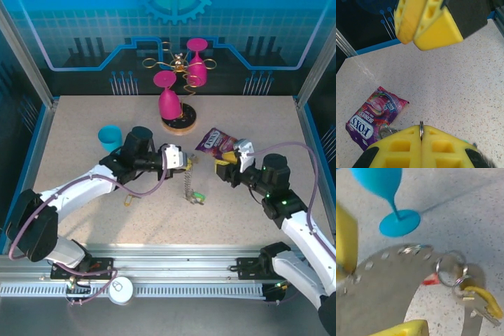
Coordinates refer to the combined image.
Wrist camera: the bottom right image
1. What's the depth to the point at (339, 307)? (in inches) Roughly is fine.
7 inches
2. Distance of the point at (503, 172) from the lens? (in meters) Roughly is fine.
0.57 meters
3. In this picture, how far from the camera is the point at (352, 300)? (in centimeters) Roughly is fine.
17 centimeters
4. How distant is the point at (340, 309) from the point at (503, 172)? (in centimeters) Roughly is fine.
50 centimeters
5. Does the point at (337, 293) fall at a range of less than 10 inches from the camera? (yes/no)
yes
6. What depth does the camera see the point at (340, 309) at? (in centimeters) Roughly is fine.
17 centimeters
